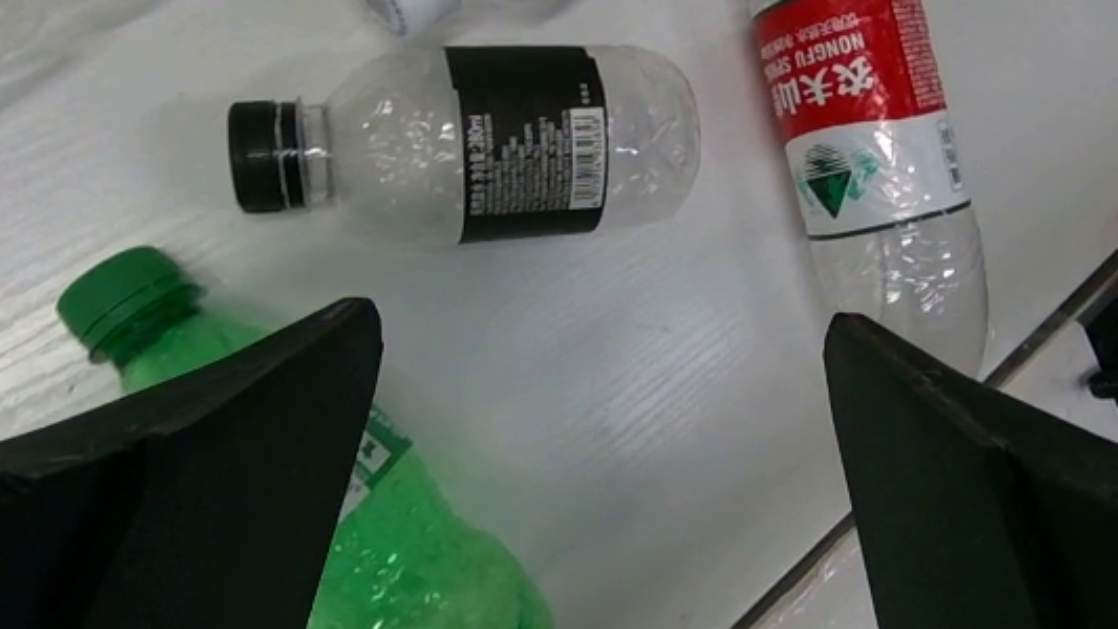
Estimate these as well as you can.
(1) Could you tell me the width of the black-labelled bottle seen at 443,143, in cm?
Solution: Close to 5.5 centimeters.
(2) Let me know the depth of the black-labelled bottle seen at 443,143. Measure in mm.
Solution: It's about 222 millimeters away.
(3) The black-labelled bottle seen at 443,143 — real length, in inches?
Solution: Estimated 5.2 inches.
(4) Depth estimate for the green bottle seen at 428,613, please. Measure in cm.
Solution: Looks like 20.6 centimeters.
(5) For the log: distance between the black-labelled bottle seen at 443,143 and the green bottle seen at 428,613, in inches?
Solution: That's roughly 4.8 inches.
